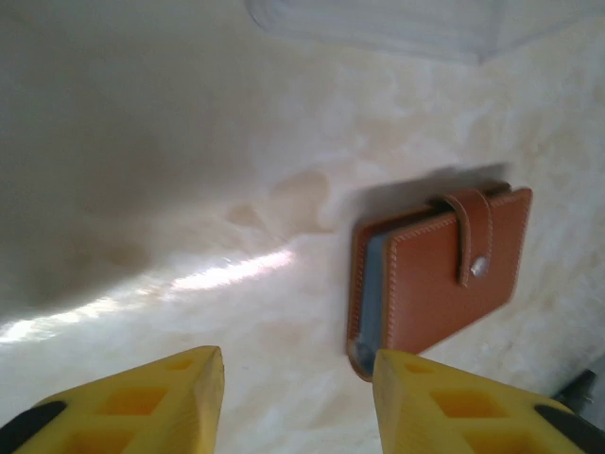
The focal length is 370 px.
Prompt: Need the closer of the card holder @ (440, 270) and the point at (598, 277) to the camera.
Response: The card holder @ (440, 270)

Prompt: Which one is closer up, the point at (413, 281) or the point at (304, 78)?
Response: The point at (304, 78)

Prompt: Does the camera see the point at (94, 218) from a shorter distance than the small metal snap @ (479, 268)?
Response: Yes

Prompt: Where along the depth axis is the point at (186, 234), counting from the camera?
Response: Approx. 4.4 inches

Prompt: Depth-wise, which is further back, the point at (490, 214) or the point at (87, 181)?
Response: The point at (490, 214)

